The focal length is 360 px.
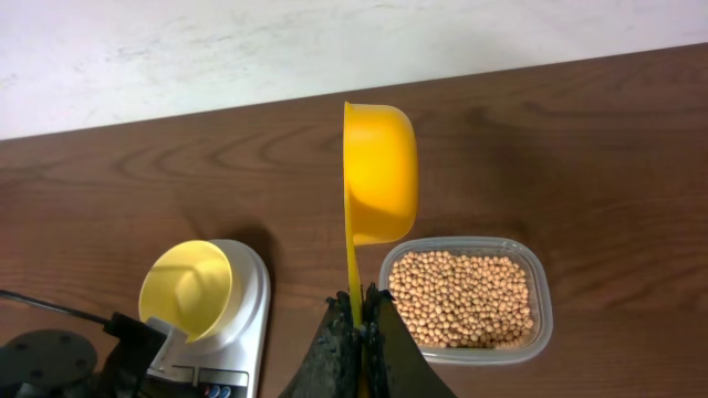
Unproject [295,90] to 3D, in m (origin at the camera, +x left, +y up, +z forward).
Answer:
(0.091, 0.178, 0.600)

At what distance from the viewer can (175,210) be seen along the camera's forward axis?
57.1 centimetres

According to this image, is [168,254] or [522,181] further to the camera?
[522,181]

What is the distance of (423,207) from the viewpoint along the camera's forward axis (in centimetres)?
47.6

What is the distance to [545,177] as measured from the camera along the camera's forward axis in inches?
17.96

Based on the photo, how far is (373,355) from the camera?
2.88 inches

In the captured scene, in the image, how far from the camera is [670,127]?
1.469 ft

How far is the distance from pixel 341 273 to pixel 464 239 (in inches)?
6.58

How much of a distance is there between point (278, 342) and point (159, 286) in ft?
0.522

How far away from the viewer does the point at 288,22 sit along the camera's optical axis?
19.09 inches

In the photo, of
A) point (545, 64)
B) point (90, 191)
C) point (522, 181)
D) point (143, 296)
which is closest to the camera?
point (143, 296)

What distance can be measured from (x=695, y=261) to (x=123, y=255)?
742 millimetres

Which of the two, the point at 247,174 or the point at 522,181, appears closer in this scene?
the point at 522,181

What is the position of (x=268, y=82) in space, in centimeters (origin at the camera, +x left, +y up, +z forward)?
(13.4, 18.7, 58.6)

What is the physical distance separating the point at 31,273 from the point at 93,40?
38.9 cm

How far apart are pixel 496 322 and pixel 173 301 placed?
375 millimetres

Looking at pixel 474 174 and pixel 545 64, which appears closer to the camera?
pixel 474 174

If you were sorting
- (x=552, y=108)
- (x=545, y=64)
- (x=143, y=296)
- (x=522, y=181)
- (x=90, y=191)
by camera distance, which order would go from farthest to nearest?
(x=90, y=191), (x=545, y=64), (x=552, y=108), (x=522, y=181), (x=143, y=296)

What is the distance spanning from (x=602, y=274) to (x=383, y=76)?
0.398m

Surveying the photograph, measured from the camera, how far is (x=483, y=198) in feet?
1.516

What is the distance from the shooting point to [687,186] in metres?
0.413

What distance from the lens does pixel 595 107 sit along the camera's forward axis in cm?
48.3

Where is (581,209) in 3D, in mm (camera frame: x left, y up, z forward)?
(-277, -15, 428)
